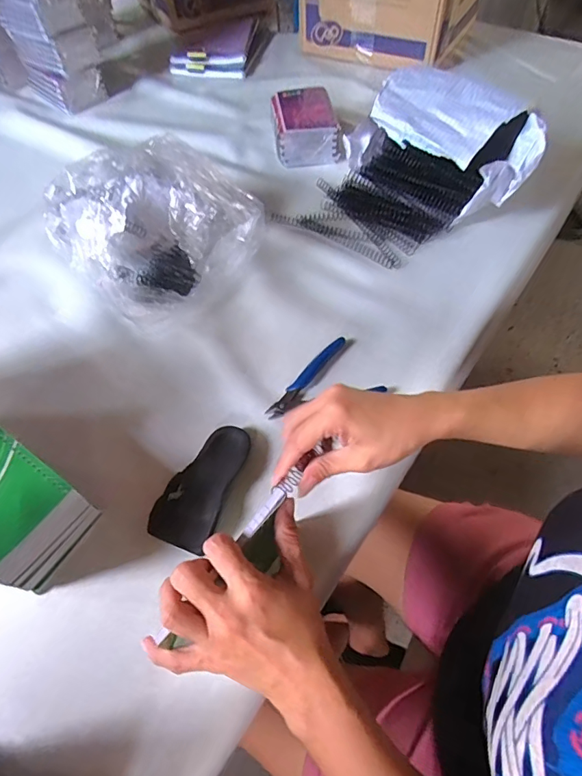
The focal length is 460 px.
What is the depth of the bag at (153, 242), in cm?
56.0
